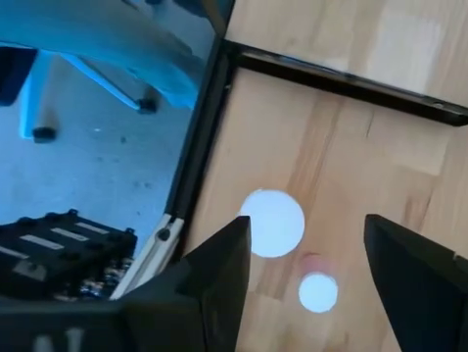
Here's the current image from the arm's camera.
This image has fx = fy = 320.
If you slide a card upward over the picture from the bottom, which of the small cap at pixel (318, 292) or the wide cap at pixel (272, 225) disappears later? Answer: the wide cap
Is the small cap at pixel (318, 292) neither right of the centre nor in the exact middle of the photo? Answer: no
